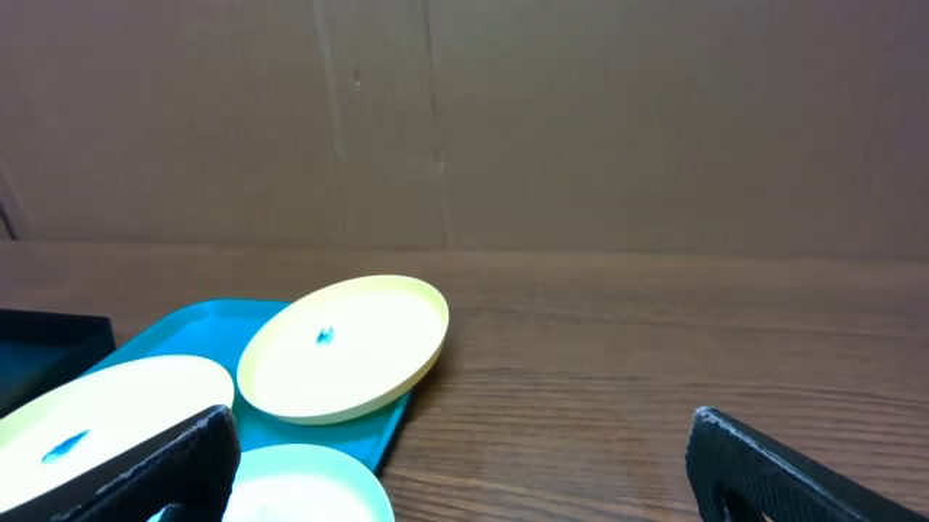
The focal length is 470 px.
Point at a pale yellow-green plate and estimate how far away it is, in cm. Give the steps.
Location: (340, 354)
Endpoints: (244, 396), (446, 304)
Span in the image = √((446 − 244)² + (396 − 304)²) = 222 px
Physical span ≈ 18.1 cm
Depth = focal length × physical span / span in the image = 470 × 18.1 / 222 = 38.3 cm
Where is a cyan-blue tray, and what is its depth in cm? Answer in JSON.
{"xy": [208, 331], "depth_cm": 49.5}
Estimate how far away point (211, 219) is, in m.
0.742
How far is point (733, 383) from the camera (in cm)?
37.4
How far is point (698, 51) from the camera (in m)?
0.508
